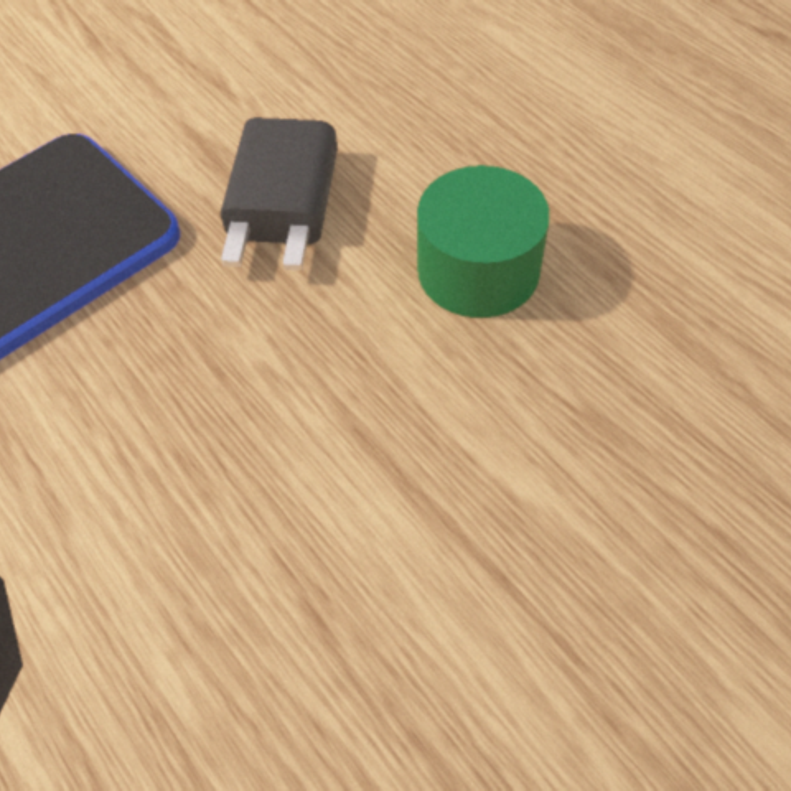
Prompt: How far left or right should I steer the arm to line up with the cap at (482, 239)?
A: right 0.028 metres
B: left 0.028 metres
Response: A

Prompt: how far sideways is the plug at (279, 187) from the tool tip
A: left 0.041 metres
B: right 0.041 metres
Response: A

Prompt: left or right of the gripper, point (714, 58)?
A: left
B: right
Response: B

Prompt: alignment move for point (618, 30)?
A: left 0.102 metres and down 0.035 metres
B: left 0.102 metres and up 0.035 metres
C: right 0.102 metres and up 0.035 metres
D: right 0.102 metres and down 0.035 metres
Response: C

Prompt: How much further along its pointing direction must the tool tip go to reach the level of the cap at (482, 239)?
A: 0.205 metres
B: 0.050 metres
C: 0.101 metres
D: 0.025 metres
Response: A

Prompt: What is the remaining forward travel for the fingers to reach the plug at (279, 187)?
A: 0.443 metres
B: 0.245 metres
Response: B

Prompt: Is point (394, 425) inside 0.5 metres of the manipulator's finger tips?
A: No
B: Yes
Response: B

